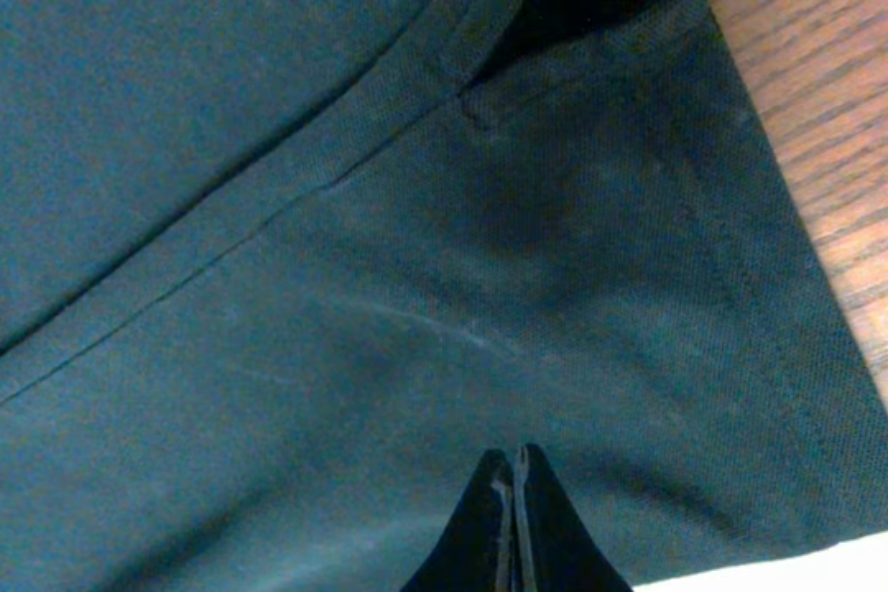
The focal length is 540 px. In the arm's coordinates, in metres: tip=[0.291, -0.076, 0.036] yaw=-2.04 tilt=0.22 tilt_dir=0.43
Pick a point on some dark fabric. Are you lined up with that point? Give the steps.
Dark fabric: pixel (500, 268)
Going straight down, the gripper lands at: (541, 371)
Offset right in the picture ≈ -0.010 m
Offset up in the picture ≈ 0.027 m
Picture right, in the arm's axes = (cos(yaw), sin(yaw)) = (cos(-2.04), sin(-2.04)) = (-0.452, -0.892)
Picture up, in the arm's axes = (-sin(yaw), cos(yaw)) = (0.892, -0.452)
Move = offset right · picture right + offset up · picture up = -0.010 · (-0.452, -0.892) + 0.027 · (0.892, -0.452) = (0.029, -0.003) m
Target = tip + move = (0.291, -0.076) + (0.029, -0.003) = (0.320, -0.079) m
Length of the move = √(0.029² + (-0.003)²) = 0.029 m
Lined up (within 0.02 m)? 0.029 ≥ 0.02, so no
